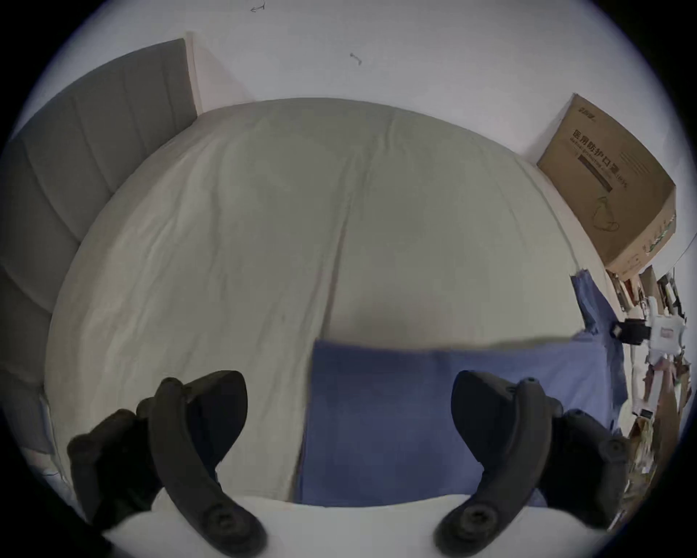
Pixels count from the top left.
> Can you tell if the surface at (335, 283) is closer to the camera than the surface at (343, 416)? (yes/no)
no
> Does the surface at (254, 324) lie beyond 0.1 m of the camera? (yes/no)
yes
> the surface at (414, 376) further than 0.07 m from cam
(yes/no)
yes
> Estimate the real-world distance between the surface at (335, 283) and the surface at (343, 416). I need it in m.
I get 0.109 m.
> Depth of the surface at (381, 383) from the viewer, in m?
I'd say 0.144 m.
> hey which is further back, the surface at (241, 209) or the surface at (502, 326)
The surface at (241, 209), it's more distant.
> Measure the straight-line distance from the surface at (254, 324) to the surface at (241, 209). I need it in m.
About 0.144 m, straight-line.
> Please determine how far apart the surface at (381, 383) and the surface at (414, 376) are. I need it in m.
Somewhere around 0.027 m.
